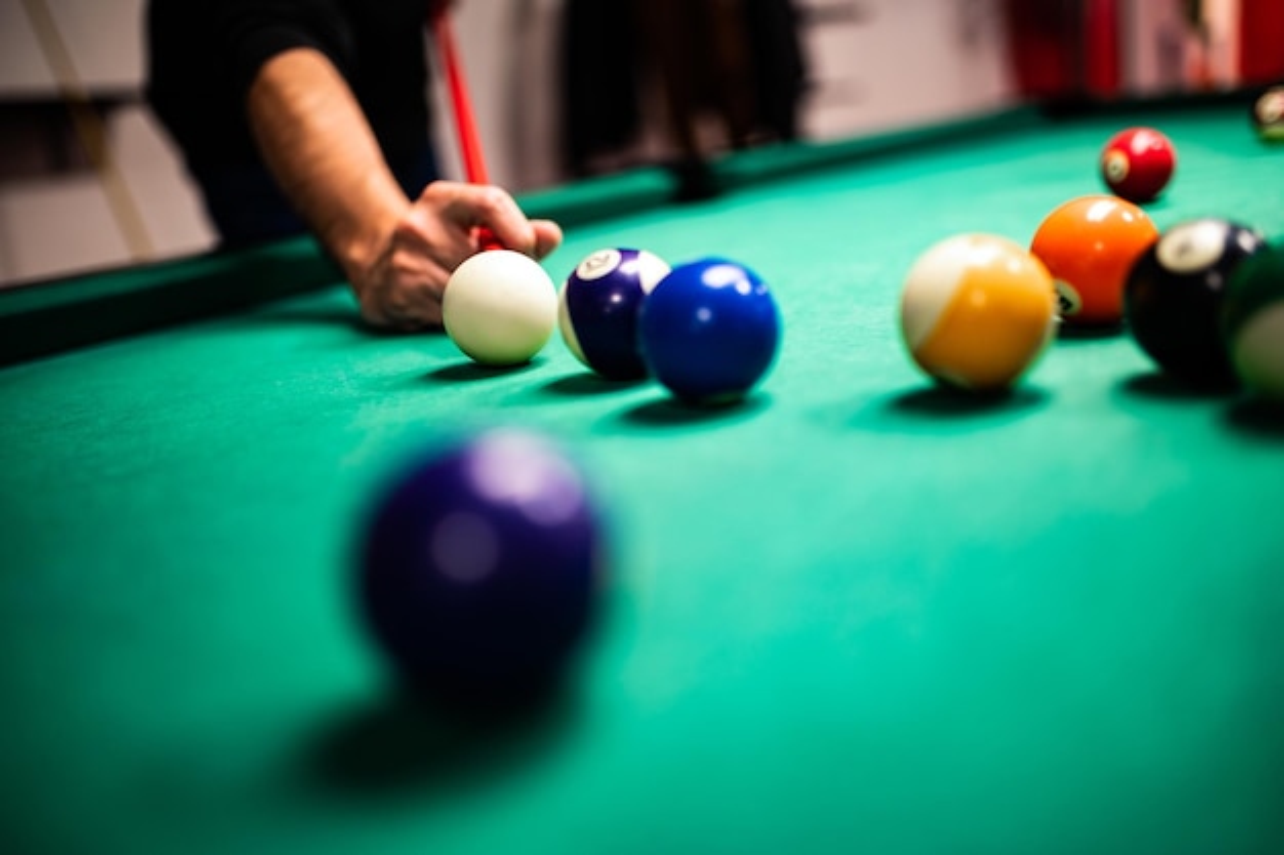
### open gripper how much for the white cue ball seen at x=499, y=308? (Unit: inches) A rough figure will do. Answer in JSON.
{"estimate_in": 2}

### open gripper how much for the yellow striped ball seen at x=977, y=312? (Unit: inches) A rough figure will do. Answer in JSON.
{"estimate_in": 2}

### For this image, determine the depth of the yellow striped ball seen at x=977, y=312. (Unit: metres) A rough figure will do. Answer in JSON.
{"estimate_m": 0.59}

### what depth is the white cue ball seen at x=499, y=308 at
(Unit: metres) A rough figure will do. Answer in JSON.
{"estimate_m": 0.71}

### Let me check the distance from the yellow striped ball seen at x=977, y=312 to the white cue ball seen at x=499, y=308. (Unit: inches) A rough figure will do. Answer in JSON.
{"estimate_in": 8}

